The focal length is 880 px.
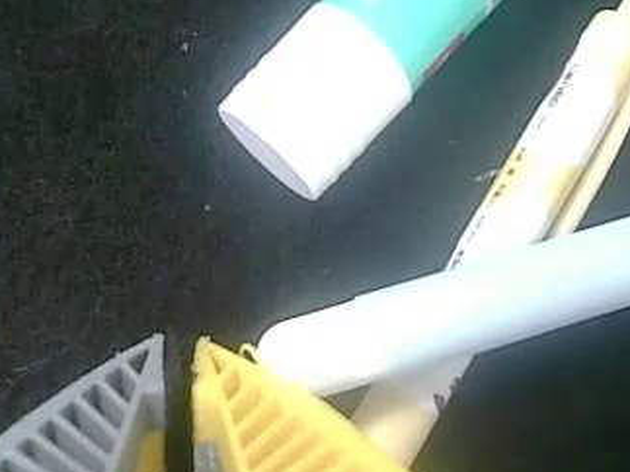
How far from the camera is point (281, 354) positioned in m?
0.121

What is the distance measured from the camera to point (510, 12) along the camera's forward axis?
0.476 feet

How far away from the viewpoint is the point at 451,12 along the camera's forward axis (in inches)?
5.07

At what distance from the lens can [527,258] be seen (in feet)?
0.414

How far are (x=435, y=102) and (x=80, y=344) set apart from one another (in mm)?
68

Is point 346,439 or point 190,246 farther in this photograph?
point 190,246

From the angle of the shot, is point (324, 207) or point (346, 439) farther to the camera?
point (324, 207)

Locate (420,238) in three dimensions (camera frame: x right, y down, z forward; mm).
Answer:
(17, 0, 141)

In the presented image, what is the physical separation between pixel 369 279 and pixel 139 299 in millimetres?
36

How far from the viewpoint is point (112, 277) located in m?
0.136

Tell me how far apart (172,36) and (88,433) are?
6.5 centimetres

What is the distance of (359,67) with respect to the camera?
126 mm

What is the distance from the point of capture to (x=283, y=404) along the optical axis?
0.379ft

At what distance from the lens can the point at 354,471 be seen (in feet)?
0.337

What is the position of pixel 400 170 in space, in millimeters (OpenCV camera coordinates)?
(14, -10, 142)

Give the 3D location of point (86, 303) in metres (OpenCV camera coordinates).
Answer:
(-0.035, 0.010, 0.136)

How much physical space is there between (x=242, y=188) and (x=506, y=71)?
1.83 inches

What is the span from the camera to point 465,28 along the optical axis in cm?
13.2

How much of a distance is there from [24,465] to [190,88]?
6.5cm

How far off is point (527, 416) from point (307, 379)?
0.131 feet
